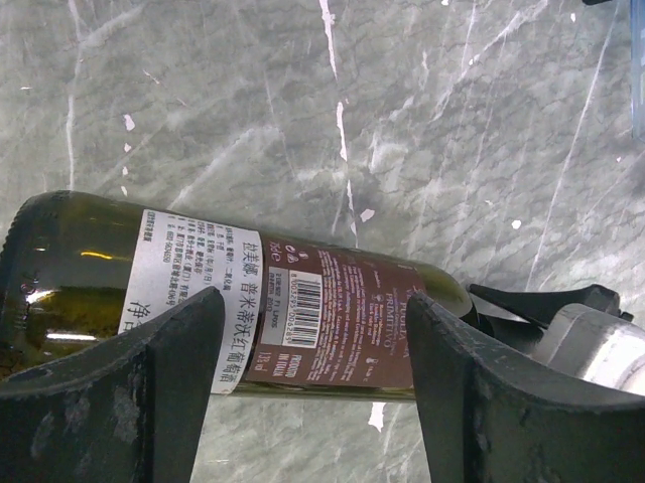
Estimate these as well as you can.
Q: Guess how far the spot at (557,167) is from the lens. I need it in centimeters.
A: about 28.8 centimeters
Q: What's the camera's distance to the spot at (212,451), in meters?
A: about 0.253 meters
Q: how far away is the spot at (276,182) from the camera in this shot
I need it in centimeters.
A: about 22.5 centimeters
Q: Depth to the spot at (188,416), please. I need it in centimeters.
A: about 11.3 centimeters
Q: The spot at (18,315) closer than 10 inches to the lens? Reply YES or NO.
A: YES
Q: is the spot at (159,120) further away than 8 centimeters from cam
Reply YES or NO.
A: YES
